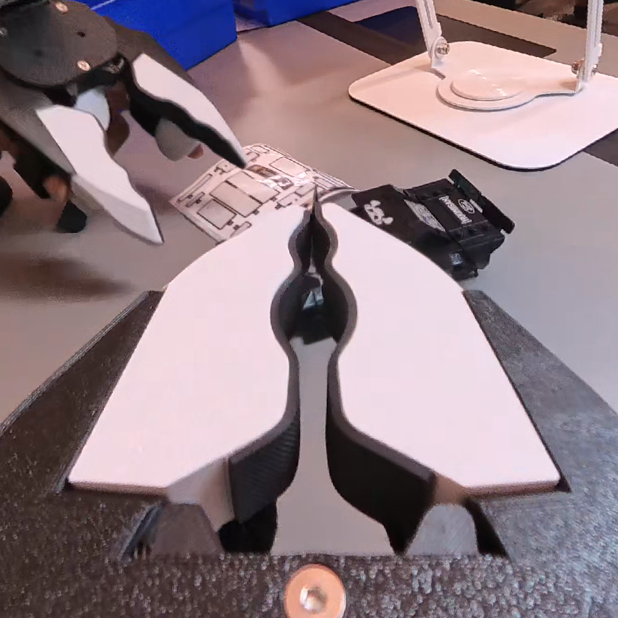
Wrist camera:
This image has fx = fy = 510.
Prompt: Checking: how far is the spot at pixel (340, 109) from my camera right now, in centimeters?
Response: Approximately 45cm.

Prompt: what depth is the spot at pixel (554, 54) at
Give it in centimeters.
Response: Approximately 47cm.

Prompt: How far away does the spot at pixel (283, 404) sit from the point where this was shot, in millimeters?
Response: Approximately 76mm.

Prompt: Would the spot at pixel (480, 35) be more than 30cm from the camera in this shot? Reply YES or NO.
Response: YES.

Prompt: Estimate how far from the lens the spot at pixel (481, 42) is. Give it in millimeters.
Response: Approximately 518mm.

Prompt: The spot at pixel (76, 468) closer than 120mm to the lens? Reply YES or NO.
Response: YES.

